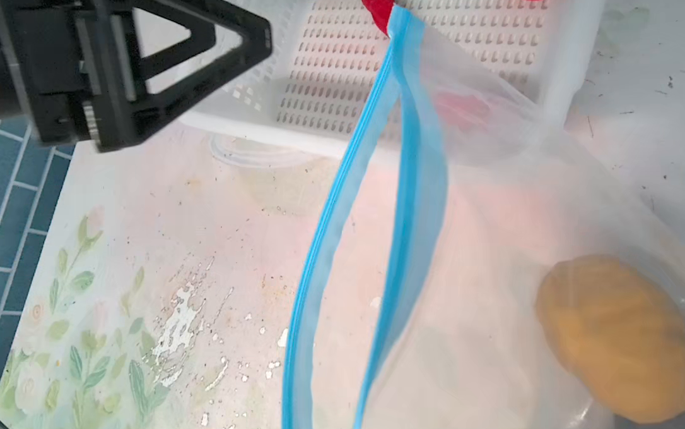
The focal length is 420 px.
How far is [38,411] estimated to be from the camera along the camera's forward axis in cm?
58.4

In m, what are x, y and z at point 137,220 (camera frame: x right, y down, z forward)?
(-0.273, 0.009, 0.571)

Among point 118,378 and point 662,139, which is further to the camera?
point 118,378

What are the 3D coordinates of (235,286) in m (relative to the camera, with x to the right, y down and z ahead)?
(-0.116, 0.075, 0.467)

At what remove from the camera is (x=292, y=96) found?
48.5 cm

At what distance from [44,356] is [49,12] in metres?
0.605

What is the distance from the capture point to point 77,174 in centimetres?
66.4

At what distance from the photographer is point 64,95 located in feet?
0.549

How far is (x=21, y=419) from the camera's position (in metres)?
0.600

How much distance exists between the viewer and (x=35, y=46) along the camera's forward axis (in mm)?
157

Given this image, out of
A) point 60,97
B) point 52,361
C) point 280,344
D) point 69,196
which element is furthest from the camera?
point 69,196

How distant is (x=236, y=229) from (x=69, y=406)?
0.328 meters

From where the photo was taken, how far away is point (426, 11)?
16.73 inches

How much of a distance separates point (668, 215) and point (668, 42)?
12.6cm

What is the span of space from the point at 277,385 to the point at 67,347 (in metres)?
0.353

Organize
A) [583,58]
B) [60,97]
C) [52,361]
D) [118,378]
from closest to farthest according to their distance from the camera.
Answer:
[60,97], [583,58], [118,378], [52,361]

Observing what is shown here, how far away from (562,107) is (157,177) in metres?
0.494

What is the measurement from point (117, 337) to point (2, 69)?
0.457 metres

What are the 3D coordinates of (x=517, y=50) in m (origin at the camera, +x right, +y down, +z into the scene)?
(0.153, -0.132, 0.372)

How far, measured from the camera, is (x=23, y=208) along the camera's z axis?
0.682 m

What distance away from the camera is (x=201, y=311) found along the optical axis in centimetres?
48.3

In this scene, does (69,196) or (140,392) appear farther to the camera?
(69,196)
